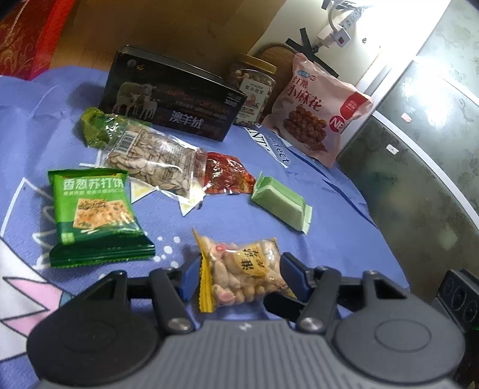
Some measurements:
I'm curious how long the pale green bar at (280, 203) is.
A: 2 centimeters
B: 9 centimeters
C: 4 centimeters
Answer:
B
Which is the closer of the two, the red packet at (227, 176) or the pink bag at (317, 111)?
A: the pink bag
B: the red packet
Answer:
B
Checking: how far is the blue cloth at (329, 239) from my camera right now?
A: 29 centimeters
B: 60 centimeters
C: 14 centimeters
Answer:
A
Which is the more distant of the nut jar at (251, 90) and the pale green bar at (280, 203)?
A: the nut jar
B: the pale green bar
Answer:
A
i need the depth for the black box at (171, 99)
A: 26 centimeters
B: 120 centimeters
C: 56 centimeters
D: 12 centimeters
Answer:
A
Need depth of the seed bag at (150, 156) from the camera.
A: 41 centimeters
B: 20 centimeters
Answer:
B
